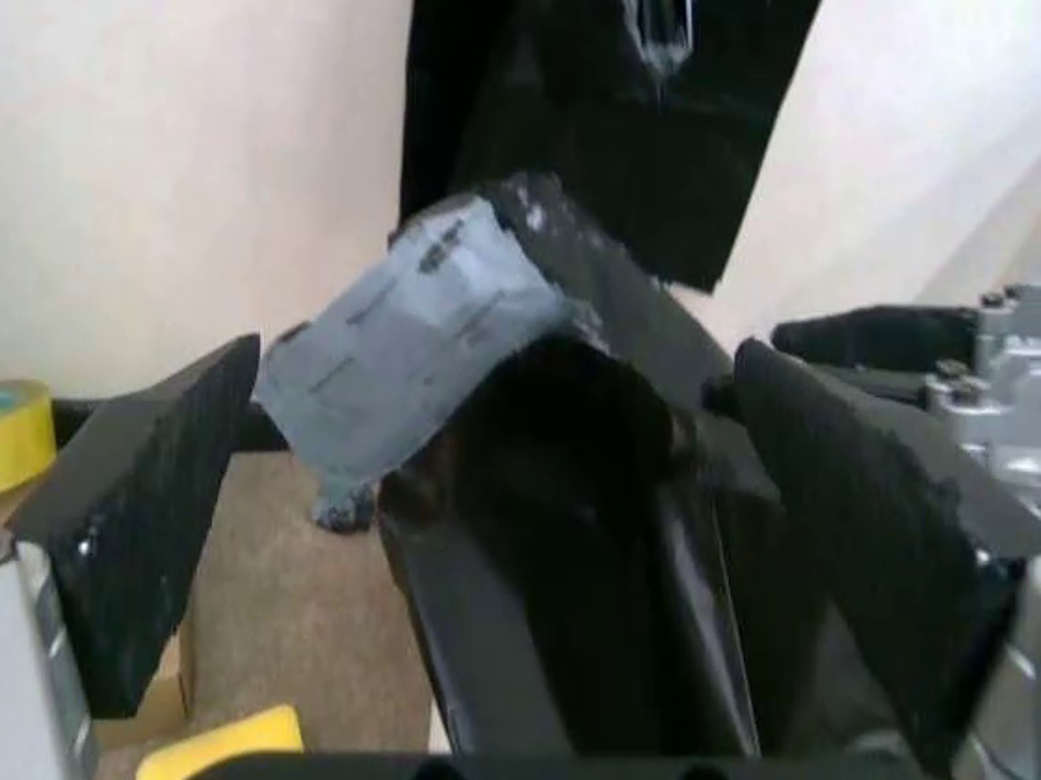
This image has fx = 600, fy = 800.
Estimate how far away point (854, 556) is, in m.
0.092
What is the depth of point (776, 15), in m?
0.421
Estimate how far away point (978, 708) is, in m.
0.073
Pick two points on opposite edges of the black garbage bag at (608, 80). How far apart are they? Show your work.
True span ≈ 28.0 cm
Opposite edges: (410, 60), (781, 98)
Span in the image = √((781 - 410)² + (98 - 60)²) = 373 px
